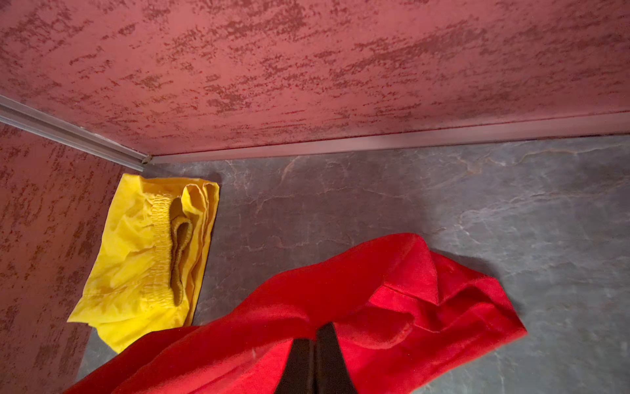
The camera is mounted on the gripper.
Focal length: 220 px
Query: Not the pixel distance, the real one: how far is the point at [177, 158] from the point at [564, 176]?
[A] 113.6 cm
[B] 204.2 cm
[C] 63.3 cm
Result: [C] 63.3 cm
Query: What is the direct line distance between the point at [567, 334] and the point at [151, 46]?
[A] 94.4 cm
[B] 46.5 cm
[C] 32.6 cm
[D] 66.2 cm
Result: [B] 46.5 cm
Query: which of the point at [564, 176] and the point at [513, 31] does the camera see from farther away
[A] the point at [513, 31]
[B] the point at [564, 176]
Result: [B] the point at [564, 176]
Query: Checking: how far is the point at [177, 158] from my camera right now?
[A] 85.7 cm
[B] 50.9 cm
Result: [B] 50.9 cm
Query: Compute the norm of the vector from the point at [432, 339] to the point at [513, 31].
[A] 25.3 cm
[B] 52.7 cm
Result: [A] 25.3 cm
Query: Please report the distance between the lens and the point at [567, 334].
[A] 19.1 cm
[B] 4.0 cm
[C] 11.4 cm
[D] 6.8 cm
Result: [A] 19.1 cm
